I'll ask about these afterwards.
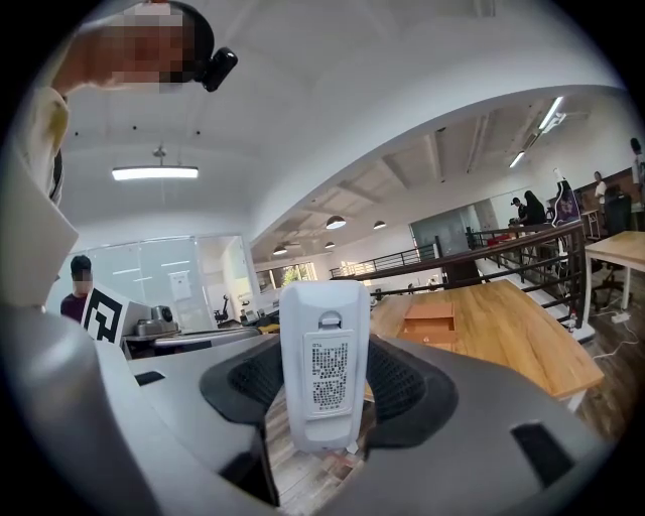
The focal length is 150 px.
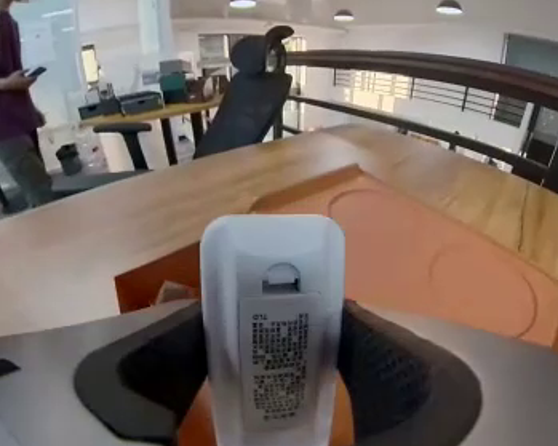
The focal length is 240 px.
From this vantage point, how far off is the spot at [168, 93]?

Depth: 1.35 m.

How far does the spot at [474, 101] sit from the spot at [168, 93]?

Close to 8.15 m.

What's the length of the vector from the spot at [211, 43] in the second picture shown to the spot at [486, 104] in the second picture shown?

About 8.42 m.

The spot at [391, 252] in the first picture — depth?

Roughly 8.41 m.

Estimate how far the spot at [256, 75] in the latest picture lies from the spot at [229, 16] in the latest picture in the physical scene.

6.87 m or so.

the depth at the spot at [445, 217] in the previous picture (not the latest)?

6.41 m.

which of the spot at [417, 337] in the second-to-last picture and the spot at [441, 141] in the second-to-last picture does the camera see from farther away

The spot at [441, 141] in the second-to-last picture, it's more distant.

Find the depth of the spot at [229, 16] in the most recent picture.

I'd estimate 5.17 m.

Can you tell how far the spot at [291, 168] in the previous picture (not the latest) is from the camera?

Depth: 2.70 m.

